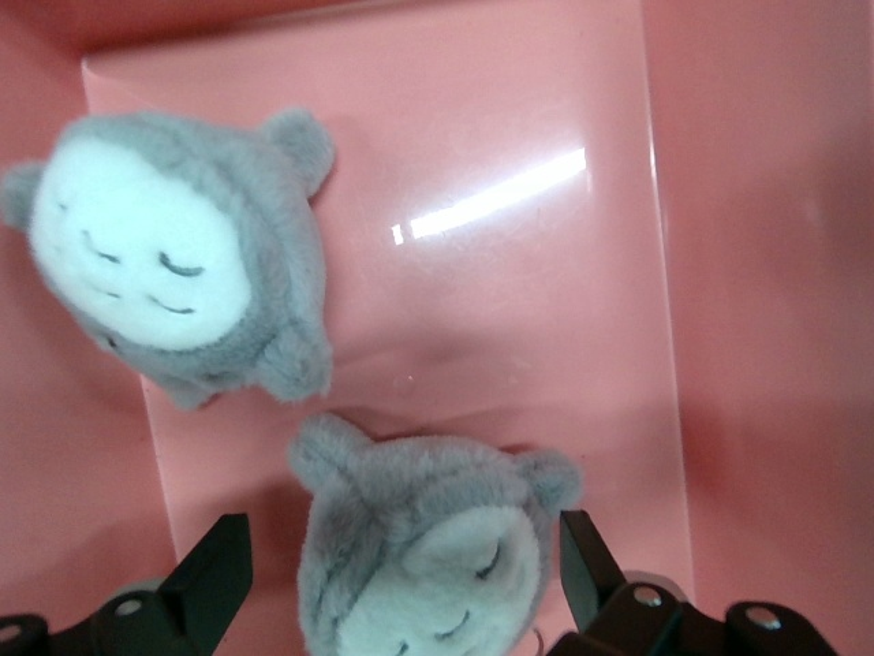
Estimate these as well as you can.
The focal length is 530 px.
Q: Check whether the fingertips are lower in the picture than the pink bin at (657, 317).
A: Yes.
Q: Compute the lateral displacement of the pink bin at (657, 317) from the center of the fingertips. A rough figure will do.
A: I'd say 10cm right.
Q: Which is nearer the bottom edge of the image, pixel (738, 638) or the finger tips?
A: Pixel (738, 638) is closer to the bottom edge than the finger tips.
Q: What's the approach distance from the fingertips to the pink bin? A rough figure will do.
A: About 5cm.
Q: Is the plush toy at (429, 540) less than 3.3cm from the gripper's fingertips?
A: yes
